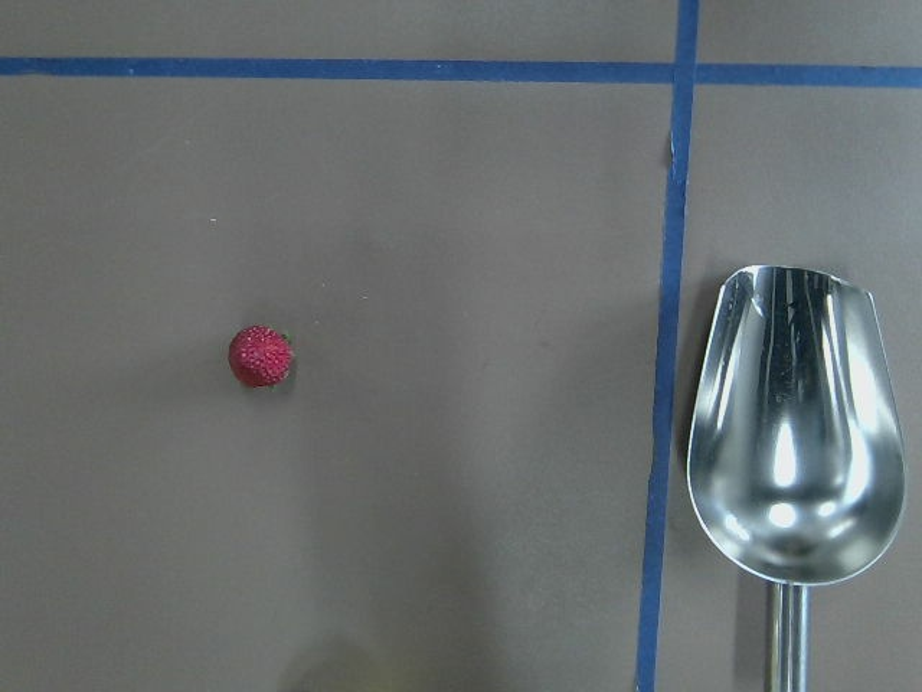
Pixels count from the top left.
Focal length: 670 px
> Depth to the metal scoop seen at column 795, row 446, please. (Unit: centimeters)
~32.6 centimeters
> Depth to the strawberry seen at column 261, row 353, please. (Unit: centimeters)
~33.3 centimeters
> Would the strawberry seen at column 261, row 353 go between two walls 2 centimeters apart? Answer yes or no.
No
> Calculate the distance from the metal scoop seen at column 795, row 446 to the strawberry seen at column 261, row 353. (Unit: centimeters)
~26.8 centimeters
